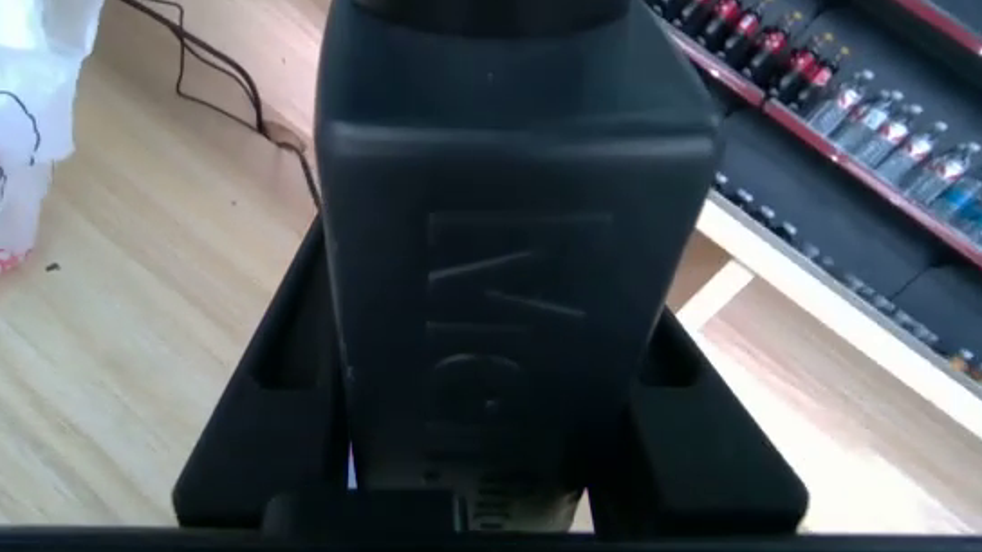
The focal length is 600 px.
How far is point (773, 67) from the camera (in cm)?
161.3
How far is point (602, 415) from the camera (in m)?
0.073
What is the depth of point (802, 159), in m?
1.749
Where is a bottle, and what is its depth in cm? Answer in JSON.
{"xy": [910, 154], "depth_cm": 151.3}
